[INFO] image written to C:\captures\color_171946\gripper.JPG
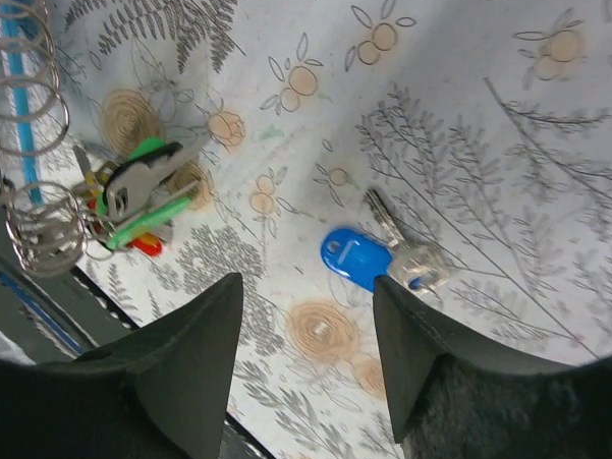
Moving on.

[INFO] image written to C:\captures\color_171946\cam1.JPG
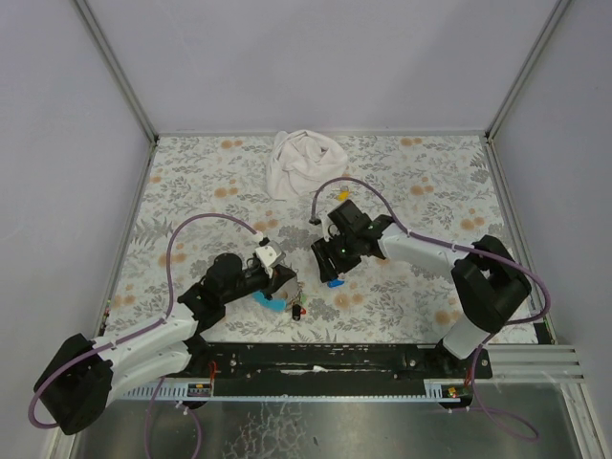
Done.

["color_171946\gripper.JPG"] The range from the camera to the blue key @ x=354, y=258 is 18.5 cm.
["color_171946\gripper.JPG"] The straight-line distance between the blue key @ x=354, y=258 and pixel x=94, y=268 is 17.7 cm.
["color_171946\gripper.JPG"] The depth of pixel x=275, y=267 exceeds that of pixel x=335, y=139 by 3.8 cm.
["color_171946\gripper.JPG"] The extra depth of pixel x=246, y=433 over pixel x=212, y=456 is 16.5 cm.
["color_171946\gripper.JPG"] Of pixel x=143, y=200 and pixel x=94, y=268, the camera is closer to pixel x=143, y=200.
